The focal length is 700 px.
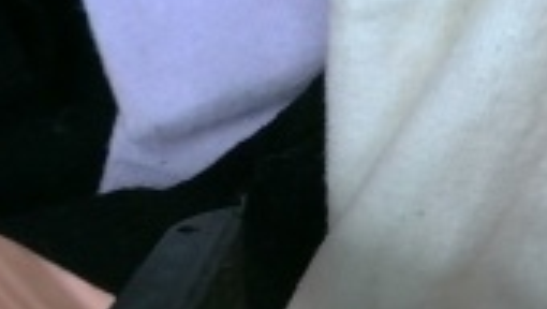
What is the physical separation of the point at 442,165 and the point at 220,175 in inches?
1.52

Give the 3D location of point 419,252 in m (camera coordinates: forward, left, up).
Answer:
(0.103, -0.022, -0.015)

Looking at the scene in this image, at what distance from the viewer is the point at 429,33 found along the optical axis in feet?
0.33

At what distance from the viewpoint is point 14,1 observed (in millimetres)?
133

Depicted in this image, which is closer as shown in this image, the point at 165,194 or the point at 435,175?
the point at 435,175

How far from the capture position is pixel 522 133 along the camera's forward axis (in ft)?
0.32

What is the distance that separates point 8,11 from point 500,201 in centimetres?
9.2

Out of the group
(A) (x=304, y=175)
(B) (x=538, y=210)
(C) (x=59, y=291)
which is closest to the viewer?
(B) (x=538, y=210)

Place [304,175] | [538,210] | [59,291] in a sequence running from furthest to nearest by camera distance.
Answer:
[59,291] → [304,175] → [538,210]

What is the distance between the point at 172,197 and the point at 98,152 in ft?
0.09

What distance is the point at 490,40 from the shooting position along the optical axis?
0.313 ft

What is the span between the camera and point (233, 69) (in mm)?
127

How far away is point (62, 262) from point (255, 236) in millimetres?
52

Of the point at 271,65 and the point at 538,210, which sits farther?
the point at 271,65

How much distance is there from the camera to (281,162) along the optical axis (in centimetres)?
11.8

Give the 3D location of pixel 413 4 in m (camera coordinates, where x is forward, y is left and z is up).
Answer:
(0.102, -0.021, 0.022)

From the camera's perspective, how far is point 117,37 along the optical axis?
0.13 meters

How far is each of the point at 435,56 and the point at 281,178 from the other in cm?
3.3

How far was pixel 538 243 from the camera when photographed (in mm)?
91

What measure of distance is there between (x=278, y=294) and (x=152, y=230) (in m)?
0.03

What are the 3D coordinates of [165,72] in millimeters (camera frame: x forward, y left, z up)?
(131, 19, 14)

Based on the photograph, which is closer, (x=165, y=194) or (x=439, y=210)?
(x=439, y=210)

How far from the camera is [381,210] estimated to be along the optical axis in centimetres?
10.3
